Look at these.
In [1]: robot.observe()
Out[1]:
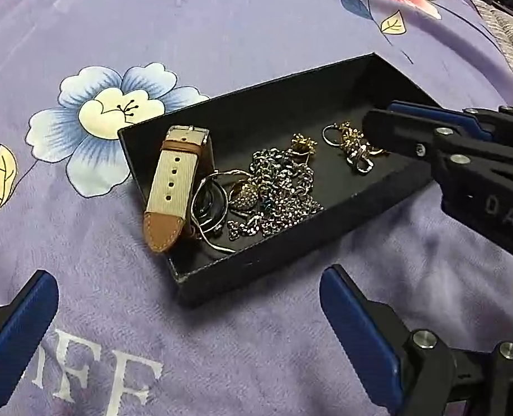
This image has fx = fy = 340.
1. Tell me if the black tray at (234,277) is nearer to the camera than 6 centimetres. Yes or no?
no
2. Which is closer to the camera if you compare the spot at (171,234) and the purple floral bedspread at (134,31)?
spot at (171,234)
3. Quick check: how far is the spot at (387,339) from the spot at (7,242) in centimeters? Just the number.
19
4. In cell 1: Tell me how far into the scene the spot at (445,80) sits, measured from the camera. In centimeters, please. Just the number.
28
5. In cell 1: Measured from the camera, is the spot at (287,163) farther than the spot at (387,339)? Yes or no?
yes
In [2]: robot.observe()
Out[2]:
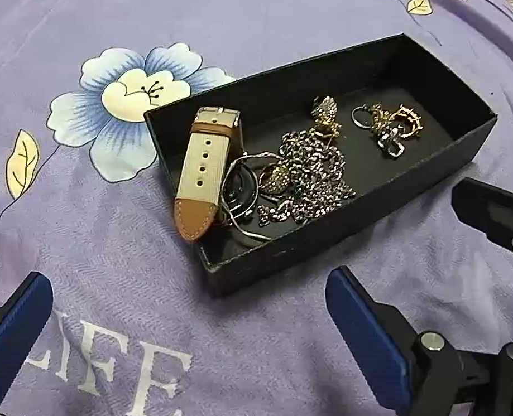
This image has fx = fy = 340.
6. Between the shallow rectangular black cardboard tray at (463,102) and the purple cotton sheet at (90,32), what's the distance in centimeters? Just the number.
32
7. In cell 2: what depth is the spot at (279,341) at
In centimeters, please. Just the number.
15
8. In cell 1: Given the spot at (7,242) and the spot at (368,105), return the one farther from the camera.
spot at (368,105)
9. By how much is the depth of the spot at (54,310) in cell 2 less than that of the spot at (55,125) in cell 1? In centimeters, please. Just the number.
7
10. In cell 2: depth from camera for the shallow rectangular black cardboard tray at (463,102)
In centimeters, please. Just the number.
19
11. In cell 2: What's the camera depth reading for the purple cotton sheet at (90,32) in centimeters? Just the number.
26
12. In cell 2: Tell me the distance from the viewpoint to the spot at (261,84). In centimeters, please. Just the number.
19
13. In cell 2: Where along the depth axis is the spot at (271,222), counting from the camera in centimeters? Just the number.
18
